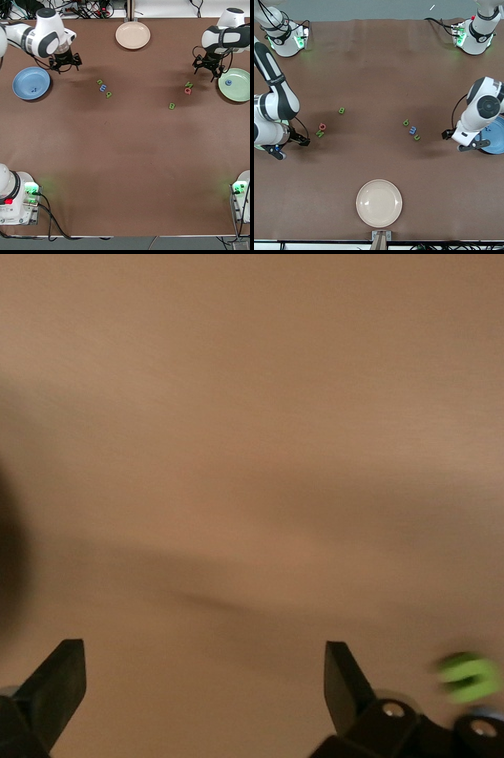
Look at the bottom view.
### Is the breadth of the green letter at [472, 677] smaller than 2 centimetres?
No.

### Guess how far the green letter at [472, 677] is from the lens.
About 226 millimetres.

